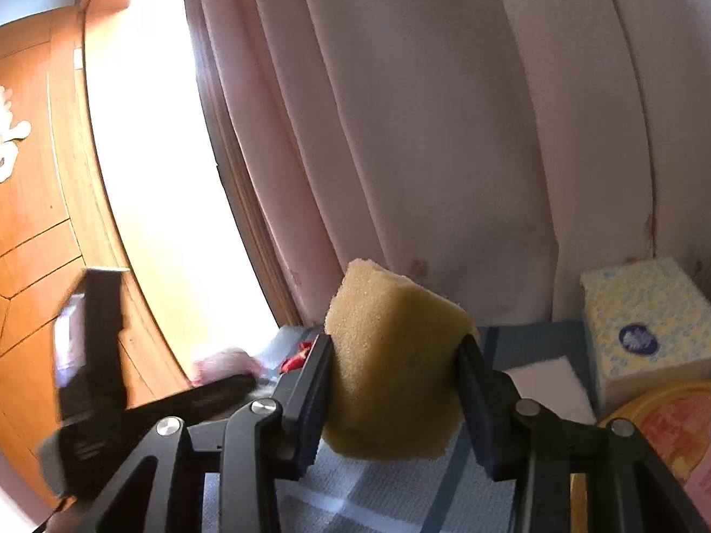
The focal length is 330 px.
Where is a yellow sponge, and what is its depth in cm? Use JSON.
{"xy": [396, 335], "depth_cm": 10.4}
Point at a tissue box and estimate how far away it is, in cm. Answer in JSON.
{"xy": [655, 330], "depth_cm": 15.1}
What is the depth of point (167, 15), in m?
0.368
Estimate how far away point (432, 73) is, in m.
0.218
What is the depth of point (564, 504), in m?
0.046
